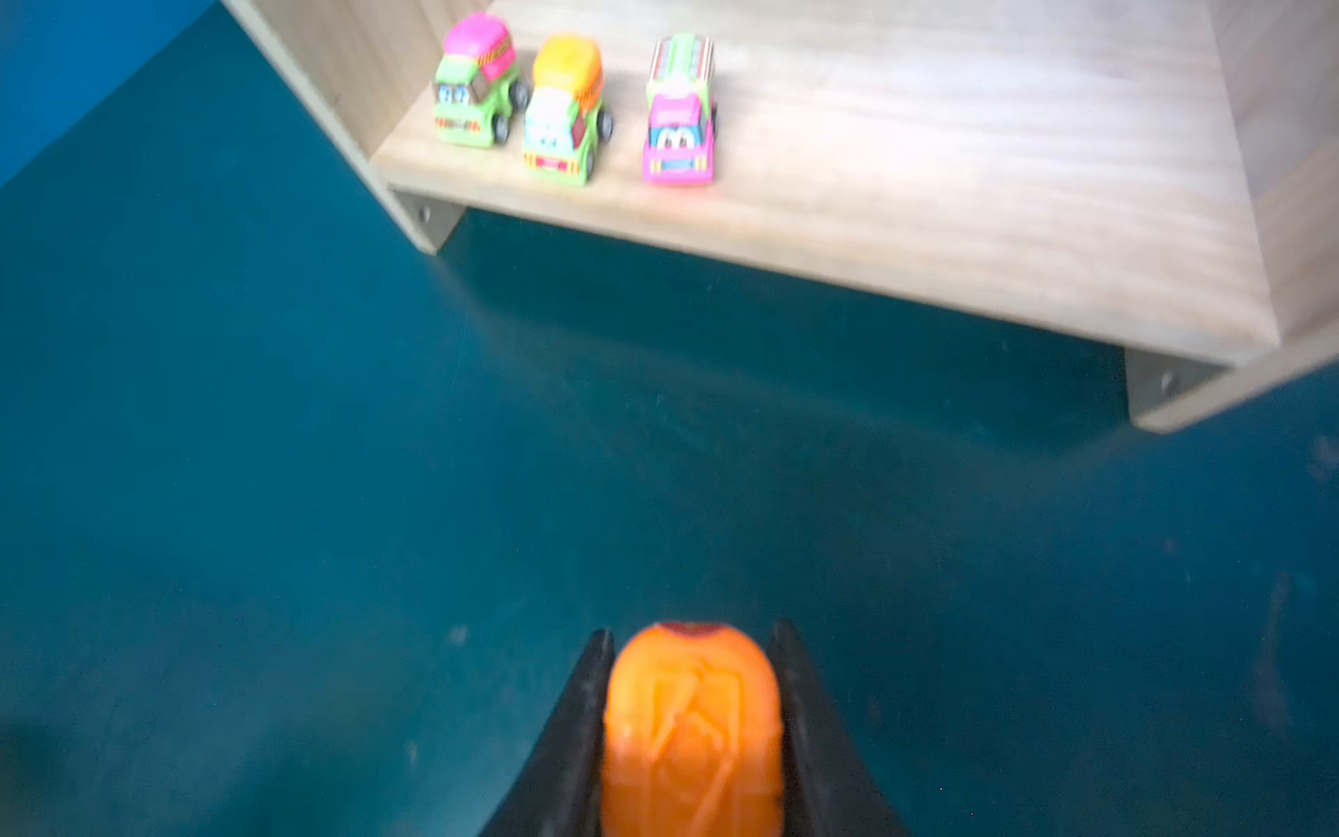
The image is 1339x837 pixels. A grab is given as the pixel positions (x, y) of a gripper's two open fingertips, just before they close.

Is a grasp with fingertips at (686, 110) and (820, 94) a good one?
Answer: No

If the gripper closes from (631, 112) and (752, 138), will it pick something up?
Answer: Yes

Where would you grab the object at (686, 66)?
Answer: [[633, 135], [741, 141]]

